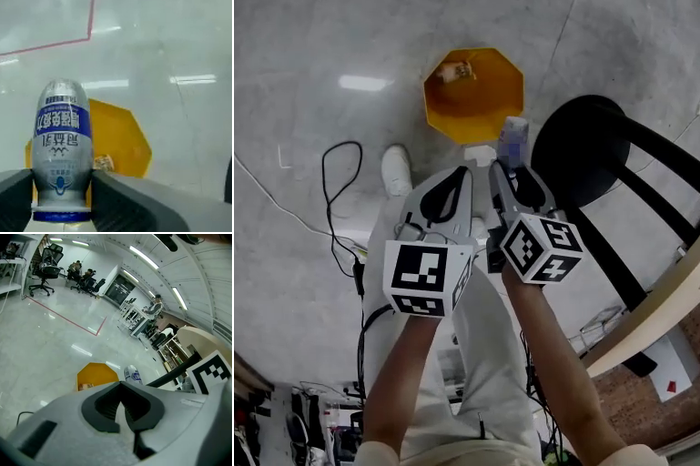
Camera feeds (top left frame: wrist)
- Report the depth value at the surface at (57, 71).
1: 386 mm
2: 809 mm
- 2
- Need to know how much deeper the surface at (89, 5) is than the surface at (170, 180).
1: 684 mm
2: 1304 mm
- 1
- Along the viewing direction, how far away is the surface at (1, 32)?
1: 631 mm
2: 1161 mm
- 2
- Relative to the camera, is the surface at (181, 4) farther off than the surface at (118, 43)?
1: Yes
2: No
- 1
- At what distance from the camera does the surface at (17, 55) appear?
1: 935 mm
2: 1543 mm
3: 2548 mm
- 1
